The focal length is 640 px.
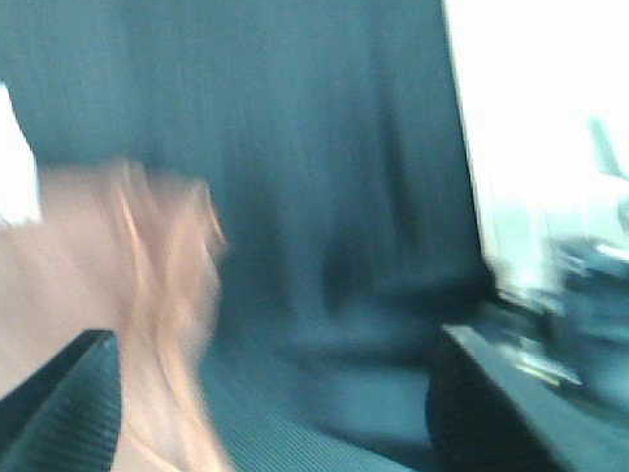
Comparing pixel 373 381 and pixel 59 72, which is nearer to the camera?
pixel 59 72

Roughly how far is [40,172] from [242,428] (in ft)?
0.452

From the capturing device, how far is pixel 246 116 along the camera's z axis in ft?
1.014

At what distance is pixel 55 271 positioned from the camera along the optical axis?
0.769ft

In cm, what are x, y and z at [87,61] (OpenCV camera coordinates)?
(-9.2, -7.1, 25.3)

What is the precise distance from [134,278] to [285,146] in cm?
11.0

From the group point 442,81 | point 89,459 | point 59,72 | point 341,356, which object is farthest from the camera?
point 442,81

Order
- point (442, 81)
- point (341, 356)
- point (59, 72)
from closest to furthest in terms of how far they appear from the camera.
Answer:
point (59, 72) → point (341, 356) → point (442, 81)

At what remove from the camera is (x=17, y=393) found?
90mm

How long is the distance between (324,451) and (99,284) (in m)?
0.140

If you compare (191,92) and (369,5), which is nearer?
(191,92)

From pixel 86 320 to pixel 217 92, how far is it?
0.122 m

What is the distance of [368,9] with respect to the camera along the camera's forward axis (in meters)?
0.388

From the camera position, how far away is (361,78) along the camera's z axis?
1.233 ft

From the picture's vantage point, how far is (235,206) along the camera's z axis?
0.977 feet

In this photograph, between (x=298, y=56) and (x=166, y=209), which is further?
(x=298, y=56)

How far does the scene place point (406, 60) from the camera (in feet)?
1.339

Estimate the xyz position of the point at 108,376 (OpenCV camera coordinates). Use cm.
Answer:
(-3.5, 2.4, 11.0)

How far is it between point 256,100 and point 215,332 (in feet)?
0.379

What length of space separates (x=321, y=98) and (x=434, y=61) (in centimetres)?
12.0

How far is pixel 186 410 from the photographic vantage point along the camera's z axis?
26.5 cm

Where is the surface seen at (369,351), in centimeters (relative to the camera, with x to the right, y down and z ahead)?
(2.9, 6.1, 34.7)

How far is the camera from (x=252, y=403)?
28.9 centimetres
